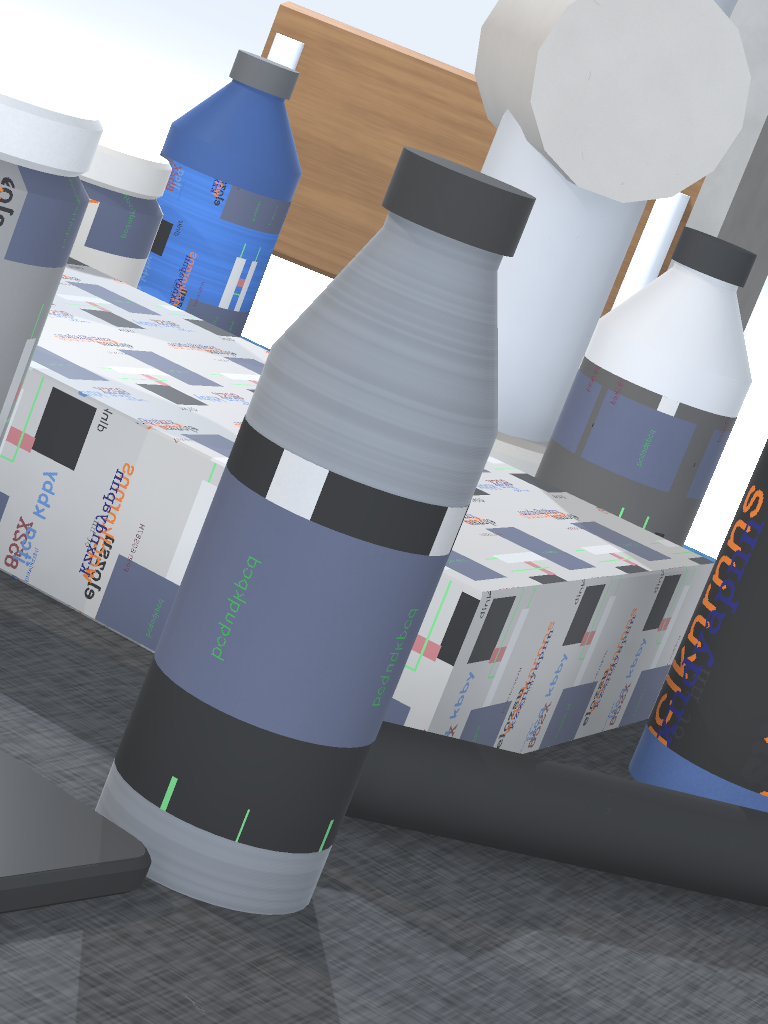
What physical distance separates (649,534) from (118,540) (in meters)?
0.210

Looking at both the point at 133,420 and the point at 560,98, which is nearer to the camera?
the point at 133,420

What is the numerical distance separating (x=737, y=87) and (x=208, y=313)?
27.0 cm

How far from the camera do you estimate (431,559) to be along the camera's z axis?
0.534m

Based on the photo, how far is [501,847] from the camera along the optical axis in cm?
63.9

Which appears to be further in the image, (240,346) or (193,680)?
(240,346)

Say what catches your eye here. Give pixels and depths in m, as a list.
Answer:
- bottle (322, 552): 0.522 m

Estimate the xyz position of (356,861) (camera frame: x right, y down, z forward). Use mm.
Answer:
(-7, 83, 599)

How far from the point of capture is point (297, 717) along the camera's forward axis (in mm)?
530

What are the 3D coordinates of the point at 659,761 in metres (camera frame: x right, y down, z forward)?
(0.082, 0.074, 0.754)

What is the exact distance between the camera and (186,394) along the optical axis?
763mm

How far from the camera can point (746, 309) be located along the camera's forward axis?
11.583 ft

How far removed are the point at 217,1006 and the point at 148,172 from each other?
53.6 cm

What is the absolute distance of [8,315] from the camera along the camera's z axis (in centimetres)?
62.3

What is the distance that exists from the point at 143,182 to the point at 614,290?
1.396 meters

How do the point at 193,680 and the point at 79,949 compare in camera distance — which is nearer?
the point at 79,949

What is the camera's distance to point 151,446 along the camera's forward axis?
0.697 meters

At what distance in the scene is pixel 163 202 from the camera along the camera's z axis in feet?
3.791
